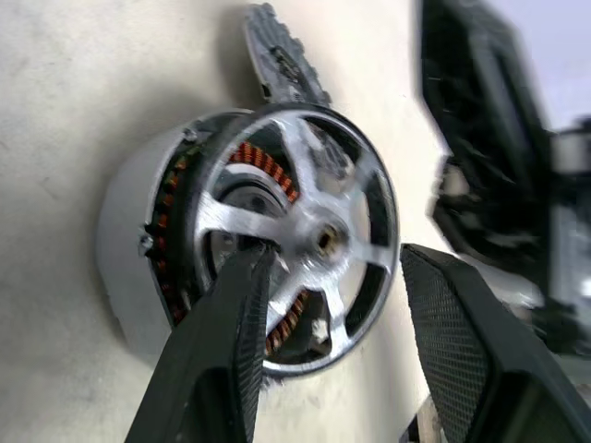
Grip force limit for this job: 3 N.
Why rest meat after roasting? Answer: Resting lets the juices settle, so less runs out when the meat is cut.
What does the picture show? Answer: A gripper's dark fingers are positioned around a spoked metal rotor on an open motor with copper windings, resting on a pale surface.
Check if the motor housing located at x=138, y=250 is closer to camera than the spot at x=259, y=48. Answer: yes
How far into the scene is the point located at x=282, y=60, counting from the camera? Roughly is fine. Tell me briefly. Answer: The camera is 14 cm from the point located at x=282, y=60.
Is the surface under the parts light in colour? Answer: Yes, the surface is pale.
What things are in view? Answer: Open motor, spoked rotor, gripper fingers, grey metal part, blurry black object
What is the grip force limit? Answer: 3 N
